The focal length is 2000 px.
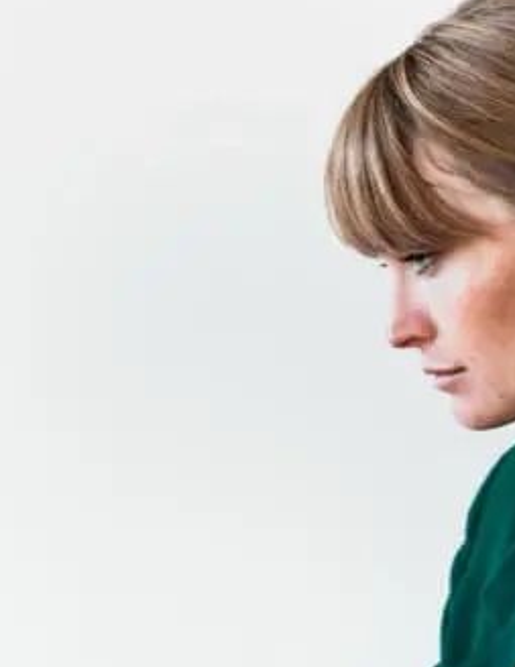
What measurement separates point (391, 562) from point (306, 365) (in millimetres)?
313

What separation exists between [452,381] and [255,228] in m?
1.42

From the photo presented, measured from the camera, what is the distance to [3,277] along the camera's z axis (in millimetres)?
2786

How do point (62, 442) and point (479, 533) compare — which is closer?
point (479, 533)

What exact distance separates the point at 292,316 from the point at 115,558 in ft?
1.40

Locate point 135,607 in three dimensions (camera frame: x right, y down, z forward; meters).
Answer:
(-0.17, 0.39, 2.82)

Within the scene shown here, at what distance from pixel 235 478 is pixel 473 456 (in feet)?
1.15

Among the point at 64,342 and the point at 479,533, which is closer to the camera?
the point at 479,533

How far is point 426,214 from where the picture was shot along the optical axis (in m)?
1.39

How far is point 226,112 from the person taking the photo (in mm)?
2838

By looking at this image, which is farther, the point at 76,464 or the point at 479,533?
the point at 76,464

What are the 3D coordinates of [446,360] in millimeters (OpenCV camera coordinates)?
(134, 20, 1423)

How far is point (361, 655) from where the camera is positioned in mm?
2876

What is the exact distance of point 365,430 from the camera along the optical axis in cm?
287

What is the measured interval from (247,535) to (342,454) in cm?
18

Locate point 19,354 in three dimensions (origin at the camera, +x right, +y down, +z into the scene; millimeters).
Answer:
(-334, 30, 2791)

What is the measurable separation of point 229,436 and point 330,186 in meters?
1.40

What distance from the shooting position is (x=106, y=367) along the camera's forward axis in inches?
111

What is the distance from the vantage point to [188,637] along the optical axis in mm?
2835

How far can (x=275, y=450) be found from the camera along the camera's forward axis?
285 cm

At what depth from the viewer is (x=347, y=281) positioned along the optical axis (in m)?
2.86
